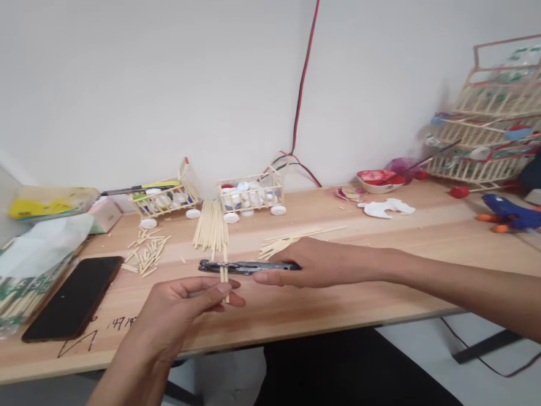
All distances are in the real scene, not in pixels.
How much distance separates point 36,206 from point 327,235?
56.7cm

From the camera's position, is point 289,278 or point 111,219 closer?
point 289,278

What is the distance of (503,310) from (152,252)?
17.80 inches

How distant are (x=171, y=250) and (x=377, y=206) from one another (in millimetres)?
430

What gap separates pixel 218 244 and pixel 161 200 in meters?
0.167

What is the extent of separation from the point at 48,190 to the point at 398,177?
771mm

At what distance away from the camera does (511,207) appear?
1.477ft

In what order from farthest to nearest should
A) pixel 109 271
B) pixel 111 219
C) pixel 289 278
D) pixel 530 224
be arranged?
pixel 111 219, pixel 530 224, pixel 109 271, pixel 289 278

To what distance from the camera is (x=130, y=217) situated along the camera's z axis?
1.724 feet

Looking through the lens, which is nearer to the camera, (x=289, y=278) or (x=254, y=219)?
(x=289, y=278)

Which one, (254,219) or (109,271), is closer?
(109,271)

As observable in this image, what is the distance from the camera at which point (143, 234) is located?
45.2 cm

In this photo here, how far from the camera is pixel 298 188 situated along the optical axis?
59.8cm

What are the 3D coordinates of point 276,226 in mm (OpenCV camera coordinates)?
(9, 63, 474)

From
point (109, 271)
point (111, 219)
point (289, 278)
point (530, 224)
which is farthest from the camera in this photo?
point (111, 219)

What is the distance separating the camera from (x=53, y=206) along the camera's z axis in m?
0.400

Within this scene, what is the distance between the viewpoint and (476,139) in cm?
50.6

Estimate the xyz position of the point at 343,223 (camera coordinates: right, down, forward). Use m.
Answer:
(0.140, 0.053, 0.476)

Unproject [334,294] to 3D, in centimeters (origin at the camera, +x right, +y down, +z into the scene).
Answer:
(8.5, 16.4, 32.5)

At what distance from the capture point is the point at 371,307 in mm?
311

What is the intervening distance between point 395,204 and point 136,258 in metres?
0.531

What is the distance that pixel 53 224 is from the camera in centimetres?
40.3

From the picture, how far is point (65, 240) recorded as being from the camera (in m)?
0.386
